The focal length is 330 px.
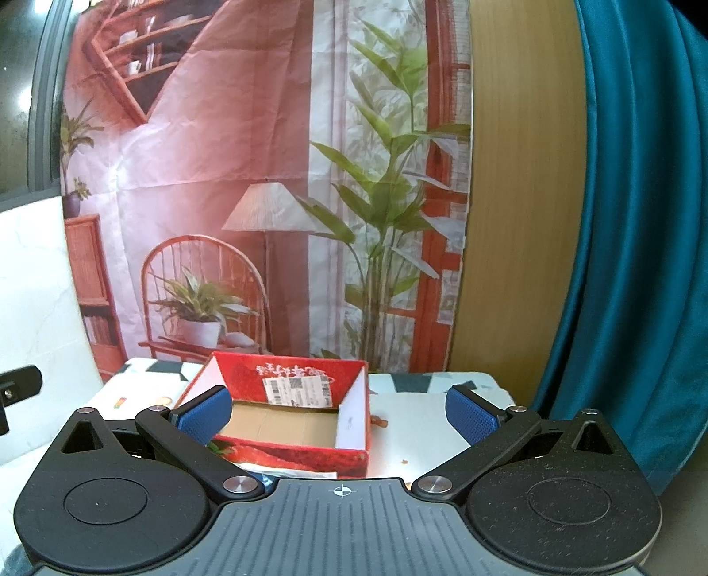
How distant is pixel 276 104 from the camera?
0.68 m

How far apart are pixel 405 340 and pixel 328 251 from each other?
12.59 inches

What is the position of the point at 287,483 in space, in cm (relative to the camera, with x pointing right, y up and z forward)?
(-1.0, -3.4, 5.9)

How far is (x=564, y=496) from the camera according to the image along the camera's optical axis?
45 mm

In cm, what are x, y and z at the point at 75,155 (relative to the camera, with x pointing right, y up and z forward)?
(-84.7, 49.3, 71.8)

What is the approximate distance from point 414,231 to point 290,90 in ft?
1.52

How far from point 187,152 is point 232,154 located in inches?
5.21

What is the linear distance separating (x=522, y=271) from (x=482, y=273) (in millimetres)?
106

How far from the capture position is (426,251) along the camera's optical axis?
80.2 cm

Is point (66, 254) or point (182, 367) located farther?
point (66, 254)

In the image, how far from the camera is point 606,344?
1.340 ft

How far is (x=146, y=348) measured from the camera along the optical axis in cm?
97.2

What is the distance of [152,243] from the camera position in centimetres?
82.8

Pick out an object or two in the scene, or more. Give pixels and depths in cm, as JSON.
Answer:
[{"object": "table", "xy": [415, 439], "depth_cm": 59.6}]

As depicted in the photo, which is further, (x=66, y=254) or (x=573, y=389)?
(x=66, y=254)

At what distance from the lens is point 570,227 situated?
0.60 metres

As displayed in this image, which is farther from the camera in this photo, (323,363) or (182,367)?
(182,367)

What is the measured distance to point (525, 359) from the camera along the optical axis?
0.77m
